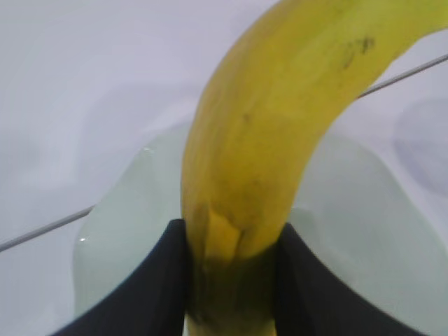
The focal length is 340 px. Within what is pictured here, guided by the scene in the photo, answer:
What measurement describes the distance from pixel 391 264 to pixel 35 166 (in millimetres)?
276

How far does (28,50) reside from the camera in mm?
310

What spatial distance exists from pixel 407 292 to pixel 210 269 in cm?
20.2

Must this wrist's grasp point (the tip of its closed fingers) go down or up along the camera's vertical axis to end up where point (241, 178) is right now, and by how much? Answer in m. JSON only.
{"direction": "up", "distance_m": 0.030}

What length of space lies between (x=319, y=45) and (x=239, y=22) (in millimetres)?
256

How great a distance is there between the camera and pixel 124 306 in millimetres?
70

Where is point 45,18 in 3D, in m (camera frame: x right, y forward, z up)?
(-0.166, 0.322, 0.128)

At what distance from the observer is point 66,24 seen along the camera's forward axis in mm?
319

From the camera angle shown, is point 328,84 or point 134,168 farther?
point 134,168

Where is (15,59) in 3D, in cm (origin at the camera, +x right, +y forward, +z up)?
(-18.4, 30.7, 8.5)

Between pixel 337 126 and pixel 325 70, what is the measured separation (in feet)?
0.692

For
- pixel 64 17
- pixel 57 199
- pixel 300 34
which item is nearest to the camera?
pixel 300 34

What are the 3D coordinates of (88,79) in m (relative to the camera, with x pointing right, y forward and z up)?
(-0.118, 0.299, 0.067)

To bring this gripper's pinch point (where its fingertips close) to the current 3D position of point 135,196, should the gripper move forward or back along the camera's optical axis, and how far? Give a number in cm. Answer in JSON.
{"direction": "forward", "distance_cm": 10.6}

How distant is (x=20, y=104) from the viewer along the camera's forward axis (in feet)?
0.955

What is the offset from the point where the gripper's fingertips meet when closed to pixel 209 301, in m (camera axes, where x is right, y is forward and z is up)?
(-0.007, -0.020, -0.006)

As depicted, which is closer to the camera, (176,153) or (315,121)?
(315,121)

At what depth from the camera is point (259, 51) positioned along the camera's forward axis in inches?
3.35

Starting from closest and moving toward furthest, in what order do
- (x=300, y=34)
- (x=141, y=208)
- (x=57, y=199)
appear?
(x=300, y=34) < (x=141, y=208) < (x=57, y=199)

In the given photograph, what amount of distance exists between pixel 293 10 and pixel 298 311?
71 millimetres

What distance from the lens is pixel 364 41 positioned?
0.085 metres

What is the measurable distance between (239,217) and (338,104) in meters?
0.039

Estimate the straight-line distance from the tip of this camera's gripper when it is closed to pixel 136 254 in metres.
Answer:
0.123

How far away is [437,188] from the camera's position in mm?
264

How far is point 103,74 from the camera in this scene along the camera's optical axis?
0.301 meters

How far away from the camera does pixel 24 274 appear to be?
0.803 feet

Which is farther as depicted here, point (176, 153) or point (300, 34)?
point (176, 153)
